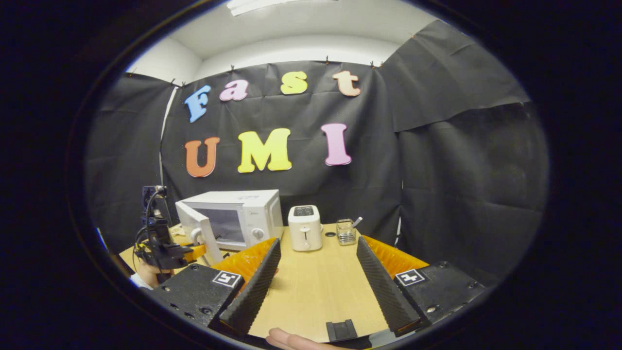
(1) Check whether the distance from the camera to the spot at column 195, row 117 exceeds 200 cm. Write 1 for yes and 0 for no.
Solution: 0
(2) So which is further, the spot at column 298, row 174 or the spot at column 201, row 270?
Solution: the spot at column 298, row 174
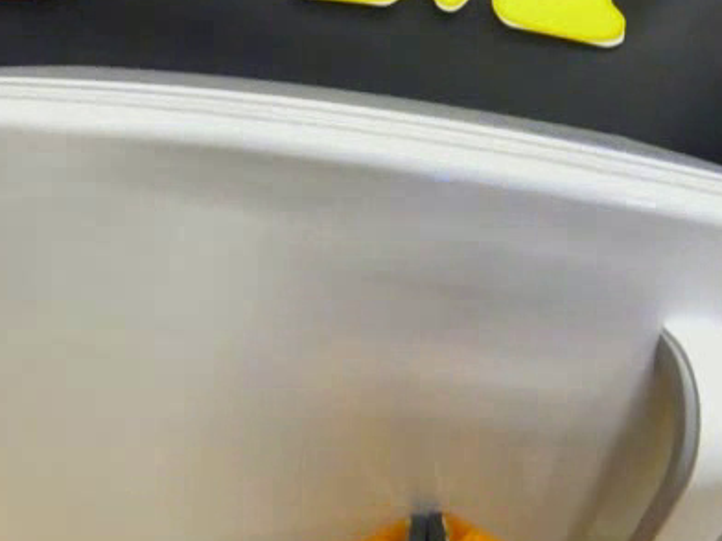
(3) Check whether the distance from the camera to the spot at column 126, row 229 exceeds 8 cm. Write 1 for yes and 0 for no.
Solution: 1
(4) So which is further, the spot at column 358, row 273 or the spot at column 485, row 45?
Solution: the spot at column 485, row 45
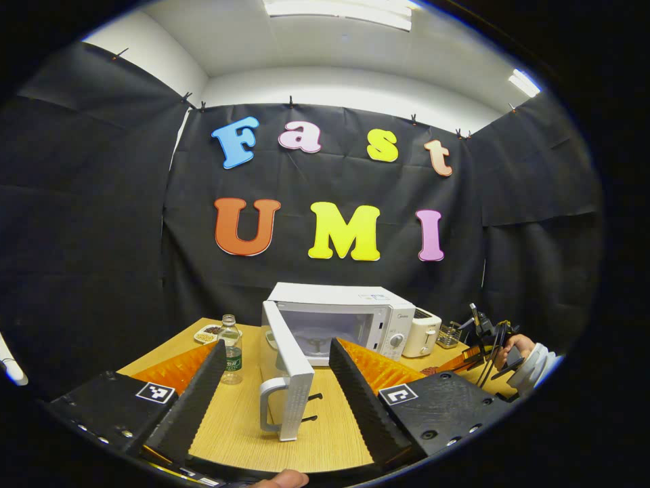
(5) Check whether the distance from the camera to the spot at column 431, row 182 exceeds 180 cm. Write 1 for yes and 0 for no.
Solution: 0
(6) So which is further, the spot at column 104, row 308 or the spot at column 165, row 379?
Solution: the spot at column 104, row 308
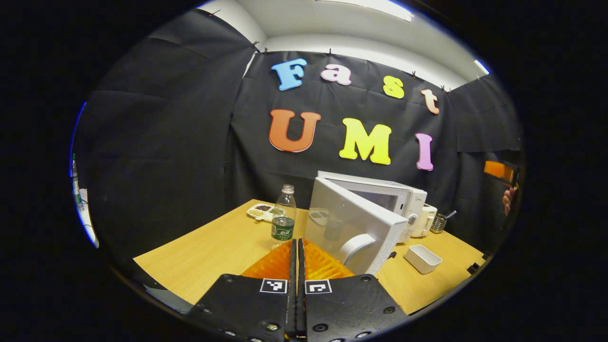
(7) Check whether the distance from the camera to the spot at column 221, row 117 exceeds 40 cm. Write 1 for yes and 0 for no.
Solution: 1
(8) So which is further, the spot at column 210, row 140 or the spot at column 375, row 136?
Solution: the spot at column 375, row 136
